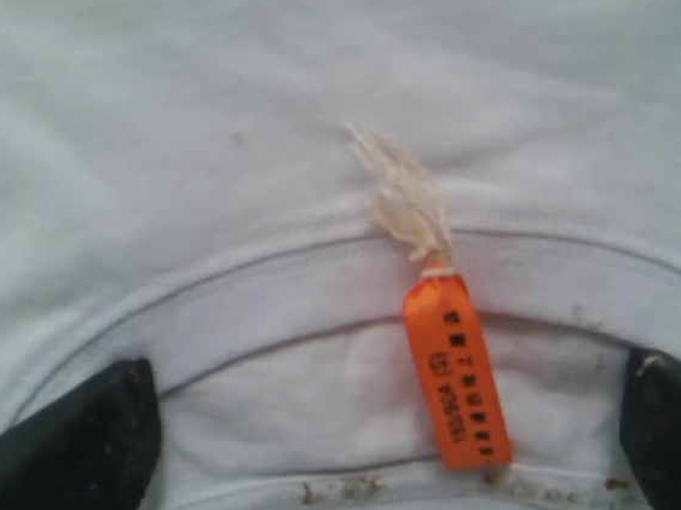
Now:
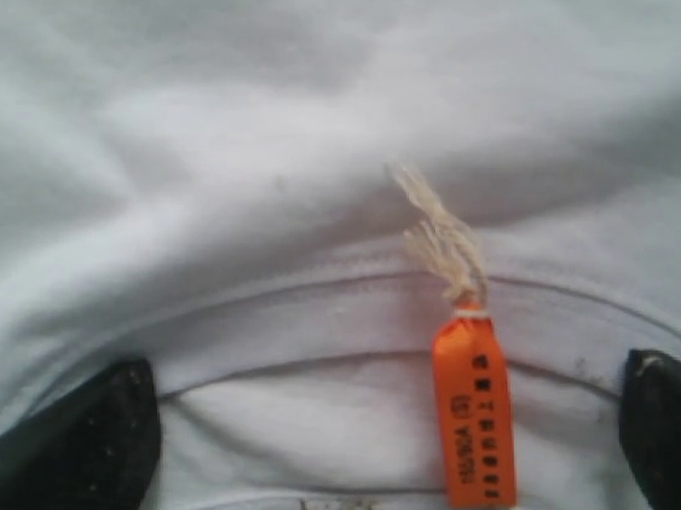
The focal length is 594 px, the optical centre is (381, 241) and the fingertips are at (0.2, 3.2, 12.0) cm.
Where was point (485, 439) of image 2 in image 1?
[469, 395]
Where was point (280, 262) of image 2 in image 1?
[251, 229]
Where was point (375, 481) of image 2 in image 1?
[376, 456]
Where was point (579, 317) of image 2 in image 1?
[571, 263]
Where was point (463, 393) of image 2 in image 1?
[440, 351]
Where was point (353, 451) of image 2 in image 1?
[352, 426]
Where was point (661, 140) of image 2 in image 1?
[640, 59]
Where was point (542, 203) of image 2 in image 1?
[518, 146]
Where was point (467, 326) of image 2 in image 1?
[435, 285]
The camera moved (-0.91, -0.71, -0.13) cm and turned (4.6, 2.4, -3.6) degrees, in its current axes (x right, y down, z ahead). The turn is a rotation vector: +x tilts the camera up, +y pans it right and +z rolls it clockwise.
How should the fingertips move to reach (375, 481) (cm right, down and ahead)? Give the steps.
In image 1: (376, 456)
Lens distortion: small
Without the rotation = (376, 456) rotated by (-4.6, -2.4, 3.6) degrees = (335, 511)
Parallax in x = 335 - 375 = -40 px
Pixels from centre = 335 - 381 = -46 px
Depth = (focal length * move right - pixels from centre * move ahead) / parallax = (594 * (-0.91) - (-46) * (-0.13)) / (-40) = (-540.54 - 5.98) / (-40) = -546.52 / (-40) = 13.7 cm
Right of the camera = (x - centre x) * depth / focal length = (375 - 381) * 13.7 / 594 = -0.1 cm
Down from the camera = (y - centre y) * depth / focal length = (481 - 241) * 13.7 / 594 = 5.5 cm
From the fingertips = (right, down, depth) - fingertips = (-0.1, 5.5, 13.7) - (0.2, 3.2, 12.0) = (-0.3, 2.3, 1.7) cm
If I closed now, would that point be between the fingertips? no
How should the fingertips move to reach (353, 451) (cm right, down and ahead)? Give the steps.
In image 1: (352, 426)
Lens distortion: small
Without the rotation = (352, 426) rotated by (-4.6, -2.4, 3.6) degrees = (312, 477)
Parallax in x = 312 - 353 = -41 px
Pixels from centre = 312 - 381 = -69 px
Depth = (focal length * move right - pixels from centre * move ahead) / parallax = (594 * (-0.91) - (-69) * (-0.13)) / (-41) = (-540.54 - 8.97) / (-41) = -549.51 / (-41) = 13.4 cm
Right of the camera = (x - centre x) * depth / focal length = (353 - 381) * 13.4 / 594 = -0.6 cm
Down from the camera = (y - centre y) * depth / focal length = (451 - 241) * 13.4 / 594 = 4.7 cm
From the fingertips = (right, down, depth) - fingertips = (-0.6, 4.7, 13.4) - (0.2, 3.2, 12.0) = (-0.8, 1.5, 1.4) cm
If I closed now, would that point be between the fingertips? no
